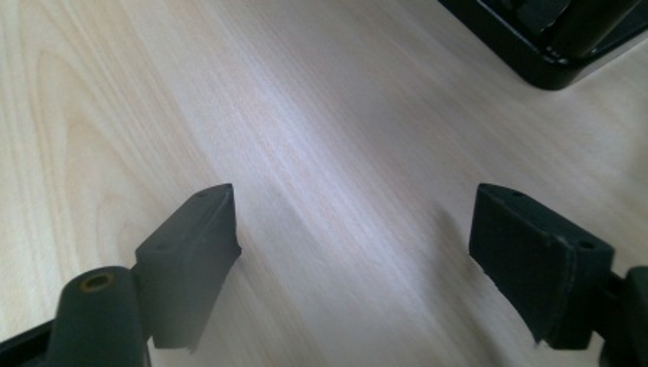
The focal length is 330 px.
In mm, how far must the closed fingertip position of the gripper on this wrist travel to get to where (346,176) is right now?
12

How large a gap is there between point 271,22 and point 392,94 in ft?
0.214

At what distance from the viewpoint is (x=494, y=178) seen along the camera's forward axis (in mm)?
119

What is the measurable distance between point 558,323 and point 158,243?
0.079 metres

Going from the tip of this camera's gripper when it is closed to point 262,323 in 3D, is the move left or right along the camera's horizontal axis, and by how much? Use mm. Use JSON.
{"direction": "left", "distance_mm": 27}

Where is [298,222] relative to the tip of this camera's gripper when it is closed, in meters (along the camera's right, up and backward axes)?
(-0.017, -0.007, -0.001)

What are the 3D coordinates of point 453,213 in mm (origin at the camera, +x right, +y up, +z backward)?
(45, -10, -114)

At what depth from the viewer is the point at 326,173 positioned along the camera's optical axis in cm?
12.1

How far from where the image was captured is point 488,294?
10.4 centimetres

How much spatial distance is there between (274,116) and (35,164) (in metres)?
0.089

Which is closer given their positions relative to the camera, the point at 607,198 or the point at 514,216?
the point at 514,216

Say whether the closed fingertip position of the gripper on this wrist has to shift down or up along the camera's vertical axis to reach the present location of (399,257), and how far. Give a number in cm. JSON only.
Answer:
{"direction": "down", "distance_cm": 1.8}

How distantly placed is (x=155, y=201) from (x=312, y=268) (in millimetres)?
60

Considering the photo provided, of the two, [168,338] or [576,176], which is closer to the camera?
[168,338]

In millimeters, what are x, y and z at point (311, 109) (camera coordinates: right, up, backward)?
(-5, 29, -131)

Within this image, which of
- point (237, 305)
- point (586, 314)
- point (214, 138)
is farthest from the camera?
point (214, 138)

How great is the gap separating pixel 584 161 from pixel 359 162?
83 millimetres

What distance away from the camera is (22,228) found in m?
0.112

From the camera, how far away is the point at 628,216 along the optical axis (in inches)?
4.50

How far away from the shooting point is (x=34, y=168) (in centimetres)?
12.1

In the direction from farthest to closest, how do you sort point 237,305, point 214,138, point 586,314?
point 214,138 → point 237,305 → point 586,314

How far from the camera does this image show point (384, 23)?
0.489ft

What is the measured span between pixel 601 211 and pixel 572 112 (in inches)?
1.62

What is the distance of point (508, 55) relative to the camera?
137 millimetres

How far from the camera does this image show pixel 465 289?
0.342ft

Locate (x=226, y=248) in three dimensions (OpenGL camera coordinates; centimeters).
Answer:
(-2.4, -1.7, -8.4)
